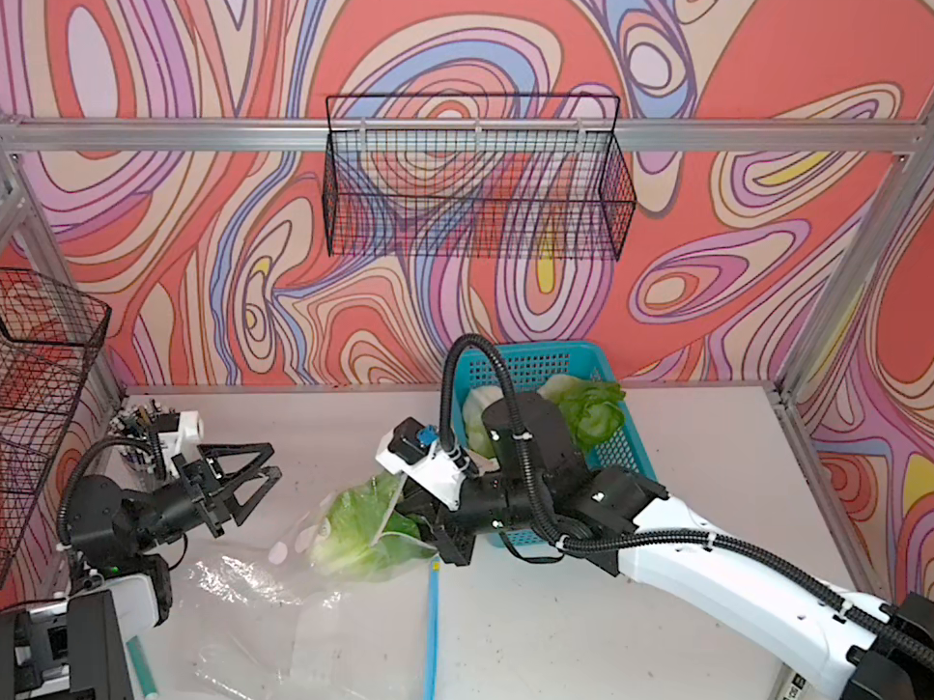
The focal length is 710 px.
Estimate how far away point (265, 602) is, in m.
0.954
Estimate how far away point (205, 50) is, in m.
0.853
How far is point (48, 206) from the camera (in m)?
0.993
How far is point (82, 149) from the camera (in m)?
0.939
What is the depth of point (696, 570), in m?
0.525
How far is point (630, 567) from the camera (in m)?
0.564
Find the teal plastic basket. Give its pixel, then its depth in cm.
(626, 450), 103.1 cm
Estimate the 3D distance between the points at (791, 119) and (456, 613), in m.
0.783
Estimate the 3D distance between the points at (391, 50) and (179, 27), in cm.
25.2
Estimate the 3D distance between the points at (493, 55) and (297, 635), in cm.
76.9
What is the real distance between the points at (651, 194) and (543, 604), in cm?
59.6
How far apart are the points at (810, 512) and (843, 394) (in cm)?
20.3
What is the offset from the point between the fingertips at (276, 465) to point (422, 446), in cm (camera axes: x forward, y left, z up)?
-16.7, -16.6, 2.0
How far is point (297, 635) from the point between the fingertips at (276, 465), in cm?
25.3
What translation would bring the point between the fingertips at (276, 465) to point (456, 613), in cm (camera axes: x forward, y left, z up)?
14.1, -21.2, -20.0
